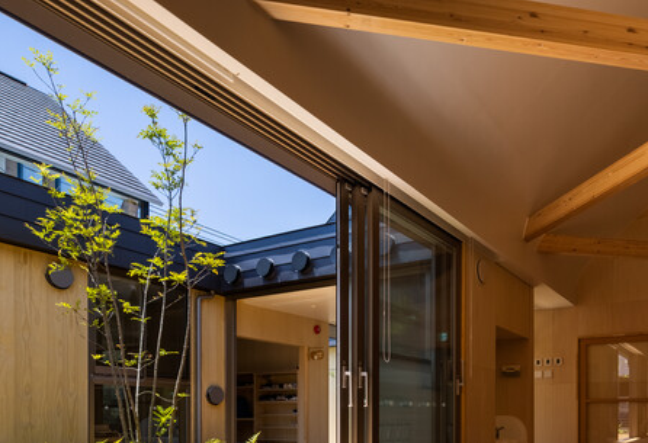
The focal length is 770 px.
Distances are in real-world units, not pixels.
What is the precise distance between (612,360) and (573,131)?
5.11 m

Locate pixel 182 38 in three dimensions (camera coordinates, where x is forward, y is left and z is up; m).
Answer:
(3.67, 0.66, 0.86)

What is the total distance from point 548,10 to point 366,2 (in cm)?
103

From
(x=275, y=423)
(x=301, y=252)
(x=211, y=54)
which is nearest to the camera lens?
(x=211, y=54)

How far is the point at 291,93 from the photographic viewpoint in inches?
171

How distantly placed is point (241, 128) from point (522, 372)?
6.51 meters

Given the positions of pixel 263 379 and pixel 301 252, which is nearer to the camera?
pixel 301 252

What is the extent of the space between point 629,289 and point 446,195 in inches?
231

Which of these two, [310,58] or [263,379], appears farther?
[263,379]

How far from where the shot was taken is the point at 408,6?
3.97 m

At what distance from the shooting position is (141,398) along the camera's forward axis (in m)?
9.59

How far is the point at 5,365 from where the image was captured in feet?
25.8

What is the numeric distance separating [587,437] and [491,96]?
23.1 ft

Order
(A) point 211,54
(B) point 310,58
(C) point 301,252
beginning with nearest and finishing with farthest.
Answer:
(A) point 211,54
(B) point 310,58
(C) point 301,252

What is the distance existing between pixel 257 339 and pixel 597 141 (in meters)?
5.79

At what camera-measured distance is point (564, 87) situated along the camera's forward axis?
6.84 metres

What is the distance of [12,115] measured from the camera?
30.4 ft

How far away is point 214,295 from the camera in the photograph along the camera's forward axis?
10.8m

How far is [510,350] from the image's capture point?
398 inches

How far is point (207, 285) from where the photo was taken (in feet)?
34.6

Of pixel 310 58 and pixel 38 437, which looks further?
pixel 38 437

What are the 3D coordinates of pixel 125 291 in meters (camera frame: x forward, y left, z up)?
(9.61, 2.41, -0.85)

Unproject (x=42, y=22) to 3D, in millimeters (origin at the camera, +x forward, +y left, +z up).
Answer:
(3600, 1272, 905)
